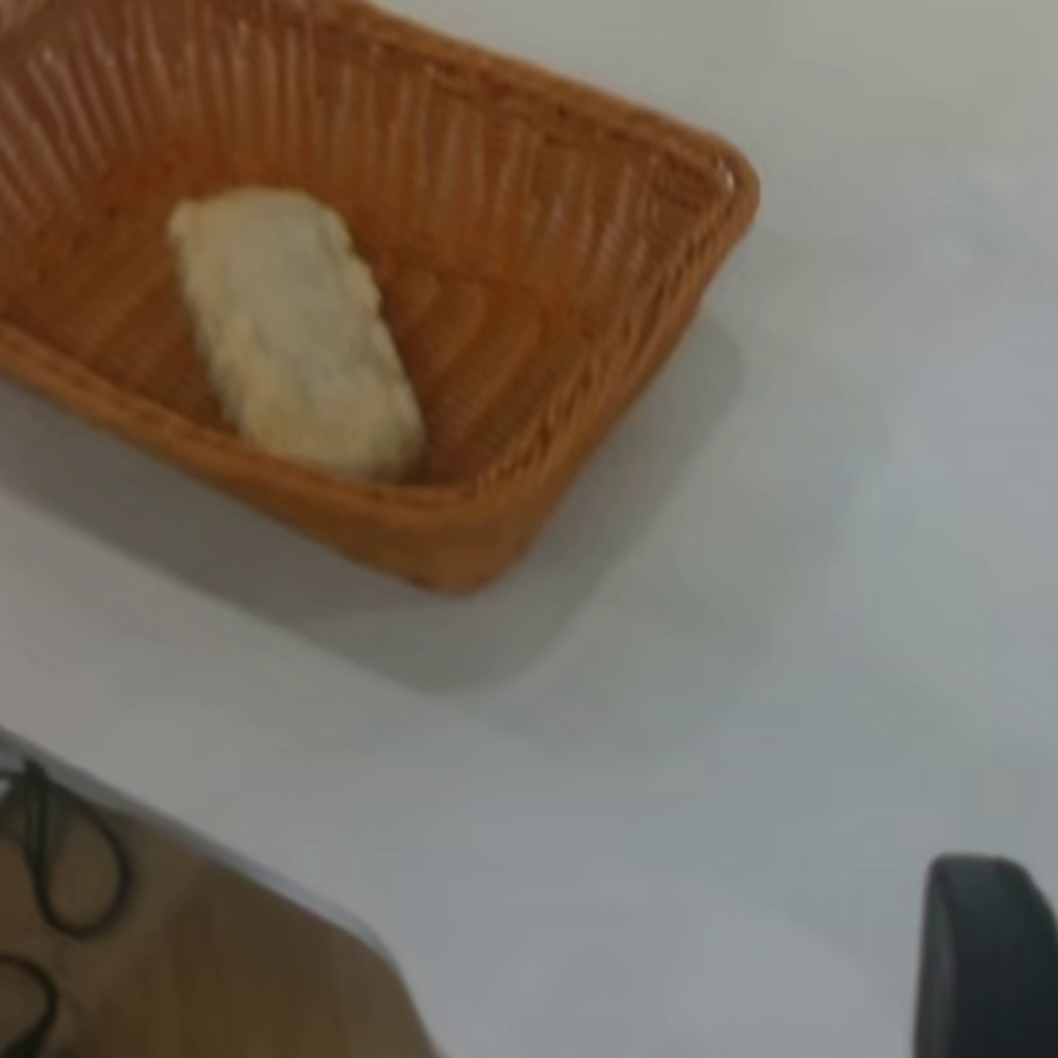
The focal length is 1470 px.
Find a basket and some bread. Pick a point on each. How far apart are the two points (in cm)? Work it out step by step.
Basket: at (556, 289), depth ≈ 56.6 cm
Bread: at (294, 328), depth ≈ 49.9 cm
Gap in the image plane ≈ 9.0 cm
Depth gap = 56.6 − 49.9 = 6.7 cm
Total distance = √(gap in the image plane² + depth gap²) = √(9.0² + 6.7²) = 11.2 cm
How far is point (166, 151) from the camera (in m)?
0.60
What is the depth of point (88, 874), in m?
1.29
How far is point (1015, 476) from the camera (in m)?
0.55
